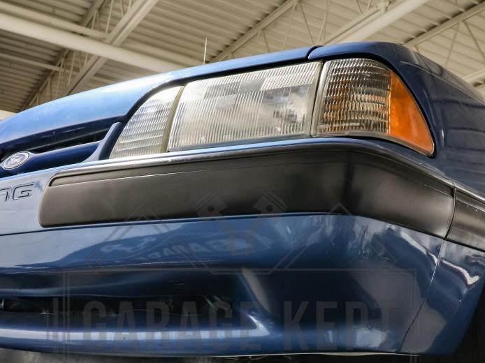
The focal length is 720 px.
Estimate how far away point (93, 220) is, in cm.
166.4
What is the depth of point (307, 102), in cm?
162.2
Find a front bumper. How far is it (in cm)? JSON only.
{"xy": [201, 248], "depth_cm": 154.9}
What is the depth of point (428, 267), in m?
1.641
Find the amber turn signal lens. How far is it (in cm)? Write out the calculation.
Pixel: (371, 105)
Edge pixels: (323, 79), (432, 137)
Size in pixels = sqrt((432 - 323)^2 + (137 - 79)^2) = 123 px
Physical size: about 27.9 cm
Distance = focal length * physical size / size in pixels = 720 * 27.9 / 123 = 163.3 cm
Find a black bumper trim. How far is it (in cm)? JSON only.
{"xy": [275, 193], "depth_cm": 147.4}
